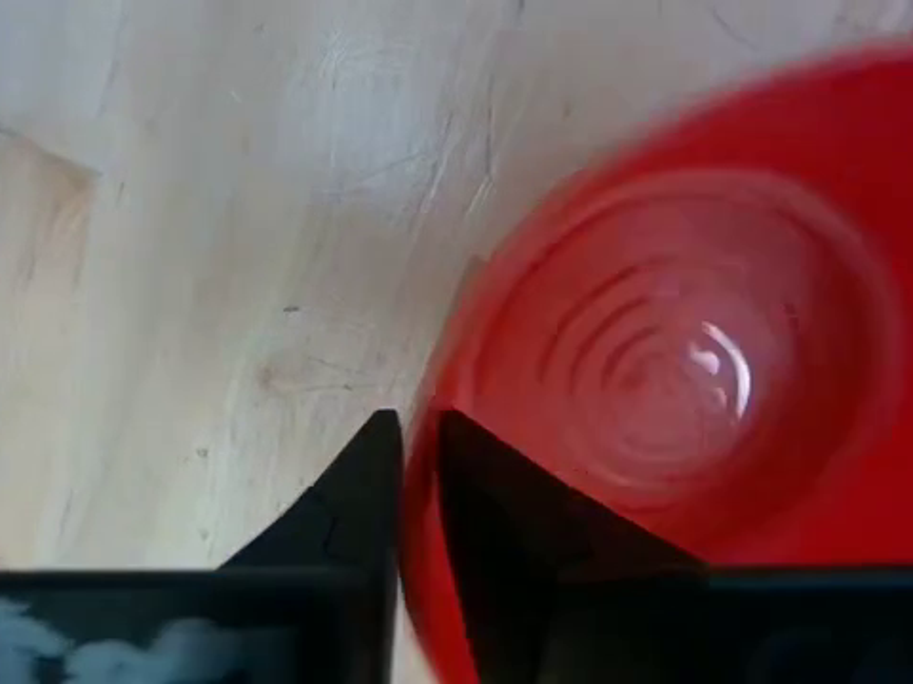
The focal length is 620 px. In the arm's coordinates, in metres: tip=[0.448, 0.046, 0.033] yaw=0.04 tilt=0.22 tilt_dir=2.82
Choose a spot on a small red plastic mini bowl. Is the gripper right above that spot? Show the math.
Small red plastic mini bowl: at (710, 348)
Where the gripper would land: (446, 385)
Offset right in the image ≈ 0.053 m
Offset up in the image ≈ 0.012 m
Image right, in the arm's axes = (cos(yaw), sin(yaw)) = (cos(0.04), sin(0.04)) = (0.999, 0.040)
Image up, in the arm's axes = (-sin(yaw), cos(yaw)) = (-0.040, 0.999)
Move = offset right * image right + offset up * image up = 0.053 * (0.999, 0.040) + 0.012 * (-0.040, 0.999) = (0.052, 0.014) m
New position = tip + move = (0.448, 0.046) + (0.052, 0.014) = (0.500, 0.060) m
Length of the move = sqrt(0.052^2 + 0.014^2) = 0.054 m
Lined up (within 0.02 m)? 0.054 >= 0.02, so no
